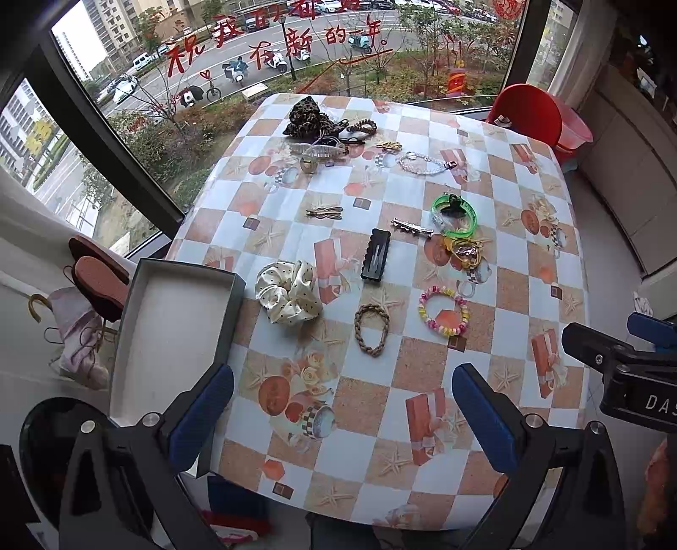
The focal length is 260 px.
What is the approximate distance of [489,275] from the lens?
0.339 meters

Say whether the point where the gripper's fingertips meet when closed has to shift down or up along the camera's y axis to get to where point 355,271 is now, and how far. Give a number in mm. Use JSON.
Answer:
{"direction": "up", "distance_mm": 58}

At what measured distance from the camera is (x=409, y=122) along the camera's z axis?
46.3cm

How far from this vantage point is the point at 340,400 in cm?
30.0

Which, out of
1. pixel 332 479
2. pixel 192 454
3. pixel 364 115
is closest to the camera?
pixel 192 454

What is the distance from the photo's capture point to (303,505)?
25.2cm

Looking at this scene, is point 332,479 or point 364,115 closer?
point 332,479

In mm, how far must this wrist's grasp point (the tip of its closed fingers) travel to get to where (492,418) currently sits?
80

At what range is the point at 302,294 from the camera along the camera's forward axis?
0.303 meters

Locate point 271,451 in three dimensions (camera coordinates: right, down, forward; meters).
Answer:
(-0.090, 0.209, 0.281)

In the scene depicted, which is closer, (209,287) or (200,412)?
(200,412)

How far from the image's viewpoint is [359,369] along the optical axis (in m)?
0.312

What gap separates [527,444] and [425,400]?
25.7cm

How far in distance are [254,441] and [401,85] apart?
2.189 meters

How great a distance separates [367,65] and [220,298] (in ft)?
7.421

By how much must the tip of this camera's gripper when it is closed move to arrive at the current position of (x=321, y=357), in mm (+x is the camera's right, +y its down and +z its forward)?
(-25, 51, 190)

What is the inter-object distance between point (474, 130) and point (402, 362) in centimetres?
51.6

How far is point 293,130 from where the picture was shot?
42.9cm

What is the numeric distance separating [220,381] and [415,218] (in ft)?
1.172

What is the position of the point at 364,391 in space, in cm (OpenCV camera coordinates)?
(2.8, 12.6, 30.2)

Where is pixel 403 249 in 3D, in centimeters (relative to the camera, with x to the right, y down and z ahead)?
(8.8, -5.6, 36.2)

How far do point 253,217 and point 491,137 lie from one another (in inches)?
20.83

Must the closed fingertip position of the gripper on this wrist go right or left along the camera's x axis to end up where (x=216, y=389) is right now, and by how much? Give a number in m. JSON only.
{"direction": "left", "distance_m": 0.052}

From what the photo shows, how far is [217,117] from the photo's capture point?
5.085ft

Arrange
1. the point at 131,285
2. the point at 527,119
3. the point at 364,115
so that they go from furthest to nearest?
the point at 527,119 > the point at 364,115 > the point at 131,285

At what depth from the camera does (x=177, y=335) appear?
33.2 cm

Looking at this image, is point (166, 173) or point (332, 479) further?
point (166, 173)
